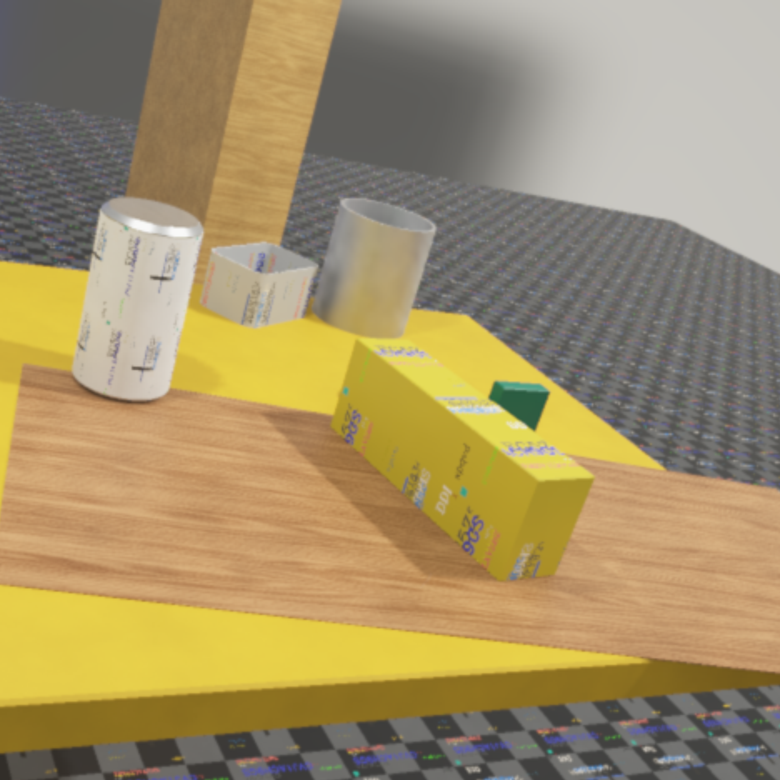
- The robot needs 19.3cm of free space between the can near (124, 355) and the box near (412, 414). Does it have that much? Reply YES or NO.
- NO.
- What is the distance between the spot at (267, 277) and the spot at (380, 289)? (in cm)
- 11.1cm.
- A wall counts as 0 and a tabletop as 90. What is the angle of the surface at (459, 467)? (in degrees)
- 0 deg.
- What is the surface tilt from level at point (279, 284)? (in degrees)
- 90 deg.
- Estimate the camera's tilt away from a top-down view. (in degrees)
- 70 deg.
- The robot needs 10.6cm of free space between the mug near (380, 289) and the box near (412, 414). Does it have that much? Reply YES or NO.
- YES.
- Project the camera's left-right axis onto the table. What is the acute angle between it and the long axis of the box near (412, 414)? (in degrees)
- 55 deg.
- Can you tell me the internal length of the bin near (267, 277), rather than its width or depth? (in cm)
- 8.7cm.
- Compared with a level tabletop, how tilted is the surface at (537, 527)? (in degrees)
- 90 deg.
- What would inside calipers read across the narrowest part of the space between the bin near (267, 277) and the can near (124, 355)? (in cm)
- 16.5cm.
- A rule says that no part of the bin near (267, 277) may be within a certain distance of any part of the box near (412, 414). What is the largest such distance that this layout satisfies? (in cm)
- 18.0cm.
